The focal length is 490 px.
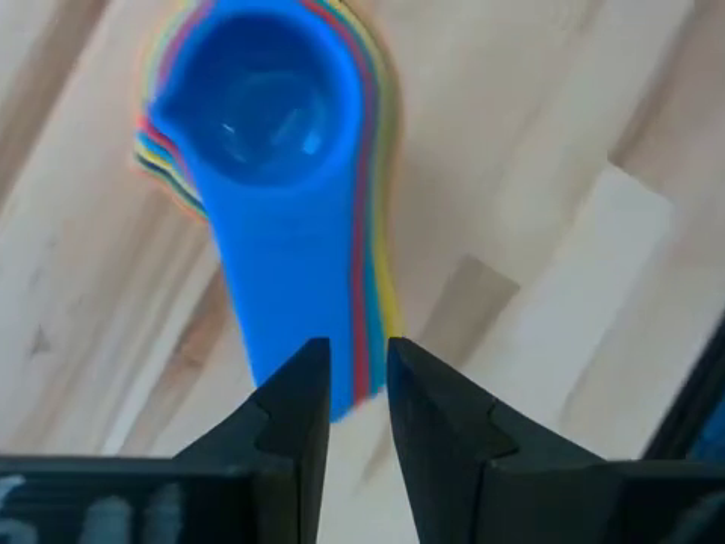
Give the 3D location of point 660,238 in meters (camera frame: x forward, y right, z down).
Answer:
(0.247, 0.142, -0.016)

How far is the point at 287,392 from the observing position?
3.00 inches

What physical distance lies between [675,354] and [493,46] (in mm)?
174

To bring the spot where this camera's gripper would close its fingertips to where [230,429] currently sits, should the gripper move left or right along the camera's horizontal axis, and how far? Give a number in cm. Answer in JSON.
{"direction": "left", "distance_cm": 1.8}

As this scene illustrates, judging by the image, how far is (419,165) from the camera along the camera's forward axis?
22.0 cm

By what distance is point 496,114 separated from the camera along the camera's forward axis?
225mm

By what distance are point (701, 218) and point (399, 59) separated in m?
0.17

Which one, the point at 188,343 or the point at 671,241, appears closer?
the point at 188,343

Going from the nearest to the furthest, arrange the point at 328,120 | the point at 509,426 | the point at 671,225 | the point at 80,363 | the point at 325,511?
the point at 509,426, the point at 328,120, the point at 80,363, the point at 325,511, the point at 671,225

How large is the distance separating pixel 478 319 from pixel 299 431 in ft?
0.59

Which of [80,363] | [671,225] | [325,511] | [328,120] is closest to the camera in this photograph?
[328,120]

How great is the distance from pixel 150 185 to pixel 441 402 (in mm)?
168

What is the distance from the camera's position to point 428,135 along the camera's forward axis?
22.0 cm

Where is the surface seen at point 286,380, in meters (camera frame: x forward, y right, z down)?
(0.080, -0.013, 0.018)

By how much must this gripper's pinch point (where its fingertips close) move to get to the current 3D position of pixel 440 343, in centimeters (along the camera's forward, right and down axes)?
(12.0, 3.5, 1.3)

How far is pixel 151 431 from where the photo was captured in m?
0.21

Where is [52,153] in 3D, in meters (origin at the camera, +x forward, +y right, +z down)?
(0.189, -0.127, -0.049)

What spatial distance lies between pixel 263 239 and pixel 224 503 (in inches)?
4.19

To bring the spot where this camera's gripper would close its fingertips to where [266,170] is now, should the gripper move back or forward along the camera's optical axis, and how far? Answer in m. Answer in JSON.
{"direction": "forward", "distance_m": 0.031}

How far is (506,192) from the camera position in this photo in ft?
0.75

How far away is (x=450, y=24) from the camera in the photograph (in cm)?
21.7

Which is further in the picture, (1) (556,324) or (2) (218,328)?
(1) (556,324)

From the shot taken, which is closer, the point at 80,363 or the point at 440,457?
the point at 440,457

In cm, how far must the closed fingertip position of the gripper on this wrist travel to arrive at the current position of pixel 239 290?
4.9

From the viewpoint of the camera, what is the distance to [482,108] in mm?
223

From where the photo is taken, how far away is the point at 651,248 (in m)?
0.25

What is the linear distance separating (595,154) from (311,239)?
163mm
